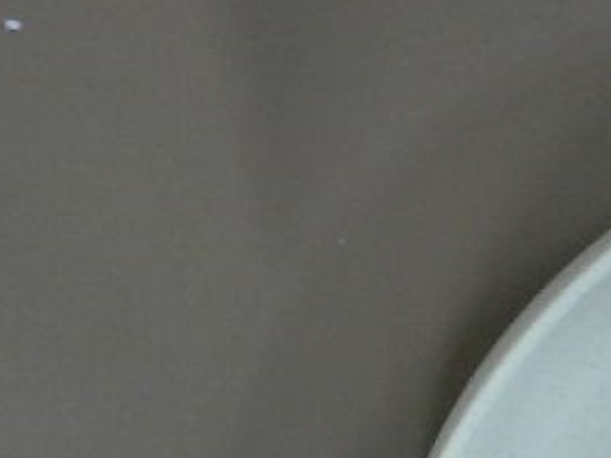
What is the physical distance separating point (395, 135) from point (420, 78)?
1.1 cm

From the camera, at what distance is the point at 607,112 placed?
201 millimetres

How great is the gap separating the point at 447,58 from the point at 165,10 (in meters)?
0.051

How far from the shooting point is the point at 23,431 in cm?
20.1

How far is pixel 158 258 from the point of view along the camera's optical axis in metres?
0.194

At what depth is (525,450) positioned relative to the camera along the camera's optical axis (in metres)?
0.211

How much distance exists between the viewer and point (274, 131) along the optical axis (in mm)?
189

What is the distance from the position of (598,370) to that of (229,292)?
0.074 meters

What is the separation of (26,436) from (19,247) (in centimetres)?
3.8

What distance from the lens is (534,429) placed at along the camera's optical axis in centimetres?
21.0

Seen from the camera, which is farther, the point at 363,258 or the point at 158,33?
the point at 363,258

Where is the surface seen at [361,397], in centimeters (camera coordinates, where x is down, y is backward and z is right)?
(3.3, -21.2, 1.1)

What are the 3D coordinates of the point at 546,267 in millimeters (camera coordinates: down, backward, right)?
(8, -210, 47)

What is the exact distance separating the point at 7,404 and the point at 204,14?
8.1cm

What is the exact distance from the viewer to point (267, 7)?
181 mm

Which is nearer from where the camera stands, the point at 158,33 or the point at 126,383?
the point at 158,33

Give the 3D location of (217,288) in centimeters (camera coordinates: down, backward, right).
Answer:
(1.1, -19.8, -1.6)

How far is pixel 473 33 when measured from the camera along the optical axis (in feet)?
0.623

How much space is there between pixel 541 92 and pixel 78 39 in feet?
0.277

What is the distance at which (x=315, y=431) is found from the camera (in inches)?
8.38
